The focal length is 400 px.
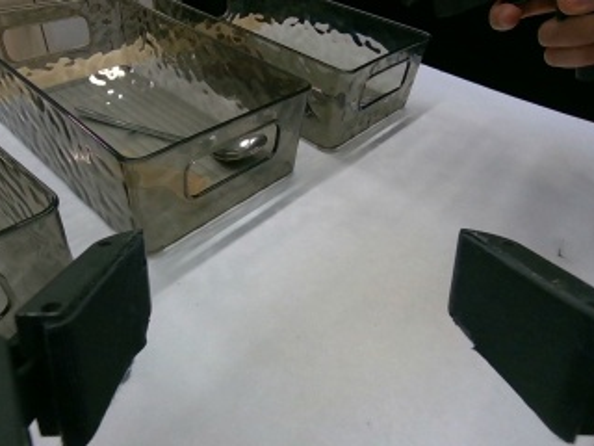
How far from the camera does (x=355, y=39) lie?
45.2cm

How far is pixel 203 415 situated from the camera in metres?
0.188

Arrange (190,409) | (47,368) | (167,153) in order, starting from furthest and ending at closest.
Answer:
(167,153) > (190,409) > (47,368)

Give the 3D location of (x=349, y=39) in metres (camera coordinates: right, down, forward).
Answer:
(0.059, -0.205, 0.457)

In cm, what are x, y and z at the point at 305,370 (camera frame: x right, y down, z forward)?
(0.4, 7.8, 21.3)

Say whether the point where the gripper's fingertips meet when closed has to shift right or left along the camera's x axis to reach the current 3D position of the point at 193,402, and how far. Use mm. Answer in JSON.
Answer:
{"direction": "left", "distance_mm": 52}

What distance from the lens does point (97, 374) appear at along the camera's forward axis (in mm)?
67

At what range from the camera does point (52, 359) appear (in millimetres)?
59

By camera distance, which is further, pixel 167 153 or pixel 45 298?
pixel 167 153

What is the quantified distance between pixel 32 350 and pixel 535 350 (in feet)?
0.279

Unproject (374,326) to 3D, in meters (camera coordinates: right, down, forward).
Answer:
(0.045, 0.061, 0.240)

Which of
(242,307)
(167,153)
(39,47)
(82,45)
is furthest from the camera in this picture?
(82,45)

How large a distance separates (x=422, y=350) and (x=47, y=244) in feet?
0.668

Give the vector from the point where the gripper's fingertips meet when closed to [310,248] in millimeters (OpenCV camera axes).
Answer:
(8, 10, 165)

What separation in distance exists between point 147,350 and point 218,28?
0.990 ft

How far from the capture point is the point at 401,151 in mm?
389

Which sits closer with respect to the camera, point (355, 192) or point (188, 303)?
point (188, 303)

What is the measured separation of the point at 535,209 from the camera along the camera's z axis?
0.350m

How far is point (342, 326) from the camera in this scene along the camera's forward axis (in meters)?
0.237

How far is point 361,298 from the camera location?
0.834 ft

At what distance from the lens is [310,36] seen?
0.489m

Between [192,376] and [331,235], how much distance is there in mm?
138

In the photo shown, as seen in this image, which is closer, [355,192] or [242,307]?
[242,307]

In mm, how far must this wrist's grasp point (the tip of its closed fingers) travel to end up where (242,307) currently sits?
133

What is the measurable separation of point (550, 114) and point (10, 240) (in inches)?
21.97

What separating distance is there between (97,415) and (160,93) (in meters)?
0.390

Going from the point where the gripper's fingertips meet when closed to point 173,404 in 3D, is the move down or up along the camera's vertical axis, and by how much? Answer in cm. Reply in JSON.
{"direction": "down", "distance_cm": 8.0}
